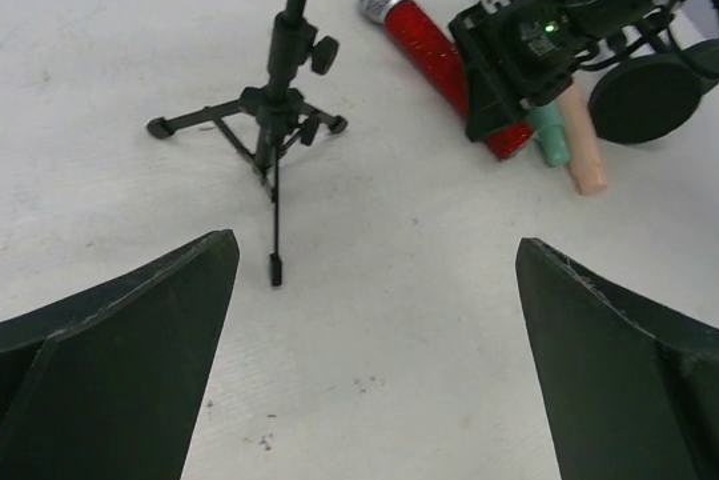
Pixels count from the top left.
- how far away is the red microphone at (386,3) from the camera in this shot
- Seen from the camera, the red microphone at (386,3) lies at a depth of 51.1 cm.
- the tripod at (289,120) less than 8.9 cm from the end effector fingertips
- no
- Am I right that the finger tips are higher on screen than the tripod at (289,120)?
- No.
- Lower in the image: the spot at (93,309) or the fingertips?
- In the image, the spot at (93,309) appears lower than the fingertips.
